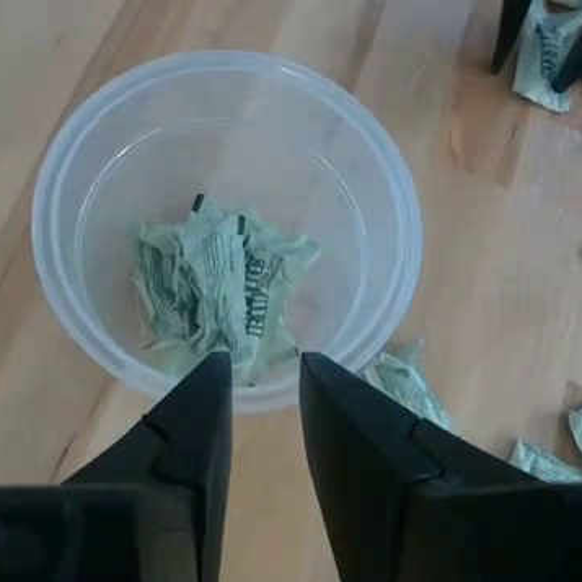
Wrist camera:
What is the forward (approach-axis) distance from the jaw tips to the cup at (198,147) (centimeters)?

approximately 9.7cm

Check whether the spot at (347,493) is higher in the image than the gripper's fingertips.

no

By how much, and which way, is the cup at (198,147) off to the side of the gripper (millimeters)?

left: 20mm

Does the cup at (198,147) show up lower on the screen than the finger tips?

no

